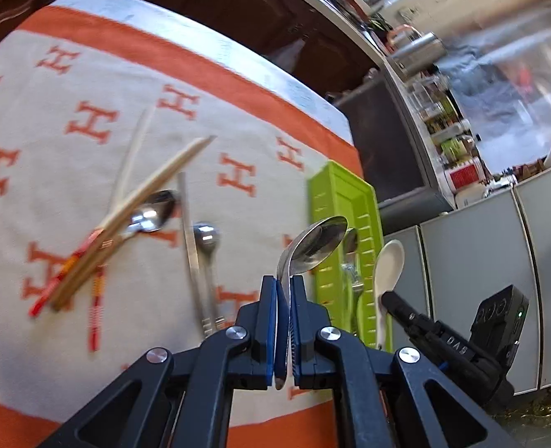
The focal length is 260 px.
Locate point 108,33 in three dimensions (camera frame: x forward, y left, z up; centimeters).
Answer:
(20.7, 22.2, 24.9)

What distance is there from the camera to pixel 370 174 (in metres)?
0.849

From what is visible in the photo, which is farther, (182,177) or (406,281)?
(406,281)

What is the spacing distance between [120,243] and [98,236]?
0.020 m

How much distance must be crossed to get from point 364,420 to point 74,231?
0.702ft

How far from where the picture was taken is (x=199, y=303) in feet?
0.683

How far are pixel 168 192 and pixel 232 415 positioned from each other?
0.707ft

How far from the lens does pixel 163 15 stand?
11.13 inches

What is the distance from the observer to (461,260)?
0.561 meters

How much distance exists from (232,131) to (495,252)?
0.692 m

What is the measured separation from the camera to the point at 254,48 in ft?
2.681

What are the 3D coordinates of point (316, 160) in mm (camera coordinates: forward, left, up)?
(395, -66, 101)

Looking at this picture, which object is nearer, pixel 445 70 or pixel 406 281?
pixel 406 281

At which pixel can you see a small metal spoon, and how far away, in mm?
(206, 235), 230 mm

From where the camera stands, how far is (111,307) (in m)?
0.158

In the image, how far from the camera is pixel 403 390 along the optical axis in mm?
52

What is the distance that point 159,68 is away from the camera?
0.250 metres

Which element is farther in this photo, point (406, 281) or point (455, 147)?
point (455, 147)
